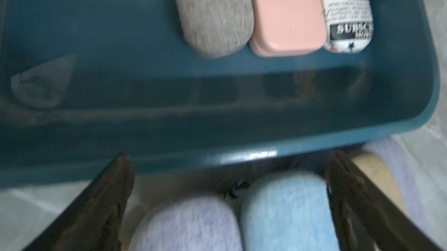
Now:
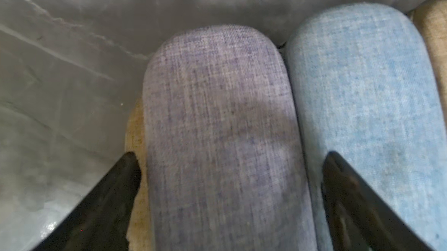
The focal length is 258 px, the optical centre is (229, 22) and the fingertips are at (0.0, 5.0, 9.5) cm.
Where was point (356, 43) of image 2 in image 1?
[291, 214]
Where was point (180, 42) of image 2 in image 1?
[158, 222]
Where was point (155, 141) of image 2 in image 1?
out of view
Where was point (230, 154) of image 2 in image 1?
out of view
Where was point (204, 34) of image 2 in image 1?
[177, 211]
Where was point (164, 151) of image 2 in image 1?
out of view
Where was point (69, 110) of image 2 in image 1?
out of view
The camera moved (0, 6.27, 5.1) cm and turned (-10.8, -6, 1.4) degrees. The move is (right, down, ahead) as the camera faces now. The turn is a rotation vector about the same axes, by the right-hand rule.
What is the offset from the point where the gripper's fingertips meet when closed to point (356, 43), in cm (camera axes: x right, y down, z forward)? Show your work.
In image 1: (291, 214)
Lens distortion: small, but non-square pixels can throw off triangulation
Estimated depth: about 10.3 cm
Right of the camera = (x - centre x) * depth / focal length = (356 - 229) * 10.3 / 258 = 5.1 cm
Down from the camera = (y - centre y) * depth / focal length = (43 - 22) * 10.3 / 258 = 0.8 cm
From the fingertips = (right, down, depth) - fingertips = (5.1, 0.8, 10.3) - (0.0, 5.0, 9.5) = (5.1, -4.2, 0.8) cm
Between the fingers? no
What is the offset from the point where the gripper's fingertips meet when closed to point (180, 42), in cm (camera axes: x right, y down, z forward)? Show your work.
In image 1: (158, 222)
Lens distortion: small, but non-square pixels can throw off triangulation
Estimated depth: about 9.9 cm
Right of the camera = (x - centre x) * depth / focal length = (180 - 229) * 9.9 / 258 = -1.9 cm
Down from the camera = (y - centre y) * depth / focal length = (42 - 22) * 9.9 / 258 = 0.8 cm
From the fingertips = (right, down, depth) - fingertips = (-1.9, 0.8, 9.9) - (0.0, 5.0, 9.5) = (-1.9, -4.2, 0.4) cm
Between the fingers? no
